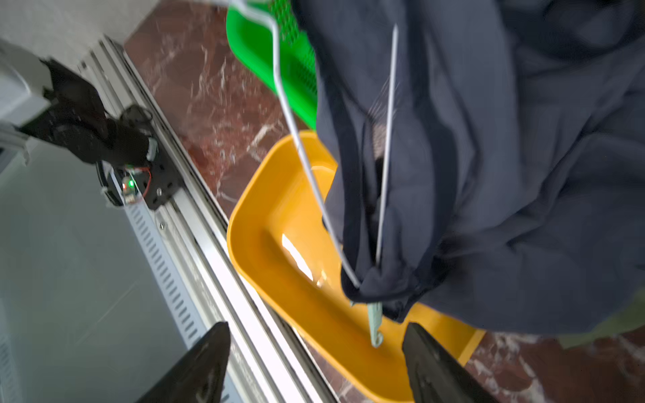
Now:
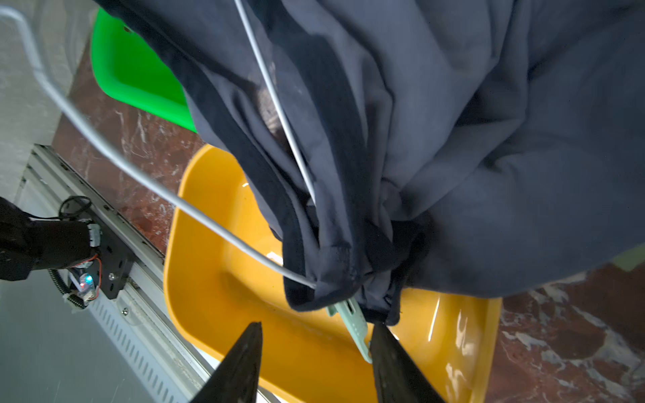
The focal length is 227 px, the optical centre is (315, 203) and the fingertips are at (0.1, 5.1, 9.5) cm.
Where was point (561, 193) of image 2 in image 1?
[546, 282]
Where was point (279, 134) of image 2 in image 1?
[378, 161]
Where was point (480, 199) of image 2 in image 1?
[496, 265]
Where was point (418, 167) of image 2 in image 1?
[472, 231]
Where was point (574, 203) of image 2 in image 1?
[552, 292]
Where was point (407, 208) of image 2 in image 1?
[443, 249]
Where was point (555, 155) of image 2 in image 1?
[554, 256]
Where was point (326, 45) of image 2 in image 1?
[451, 135]
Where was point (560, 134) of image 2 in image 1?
[561, 243]
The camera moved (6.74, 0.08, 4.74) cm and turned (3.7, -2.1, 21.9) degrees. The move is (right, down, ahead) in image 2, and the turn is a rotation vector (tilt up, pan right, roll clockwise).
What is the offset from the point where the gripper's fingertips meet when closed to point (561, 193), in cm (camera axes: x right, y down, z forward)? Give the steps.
Match in image 1: (546, 282)
Lens distortion: small, but non-square pixels can throw off triangulation
Depth: about 12.1 cm
Right of the camera = (x - centre x) * depth / focal length = (561 - 315) * 12.1 / 227 = 13.1 cm
Down from the camera = (y - centre y) * depth / focal length = (193 - 203) * 12.1 / 227 = -0.5 cm
Offset = (right, down, depth) - fingertips = (13.1, -0.5, 12.1) - (0.1, 5.1, 9.5) = (13.0, -5.6, 2.6) cm
Between the fingers? no
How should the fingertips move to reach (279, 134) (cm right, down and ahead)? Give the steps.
Match in image 1: (378, 161)
Lens distortion: small
Without the rotation = (378, 161) rotated by (-3.7, 2.1, -21.9) degrees = (368, 153)
Parallax in x = 368 - 279 = 89 px
Pixels from centre = 368 - 315 = 53 px
Depth = (focal length * move right - pixels from centre * move ahead) / parallax = (227 * 6.74 - 53 * 4.74) / 89 = (1529.98 - 251.22) / 89 = 1278.76 / 89 = 14.4 cm
Right of the camera: about -2.3 cm
Down from the camera: about -4.1 cm
Offset = (right, down, depth) - fingertips = (-2.3, -4.1, 14.4) - (0.1, 5.1, 9.5) = (-2.4, -9.2, 4.9) cm
Between the fingers? no
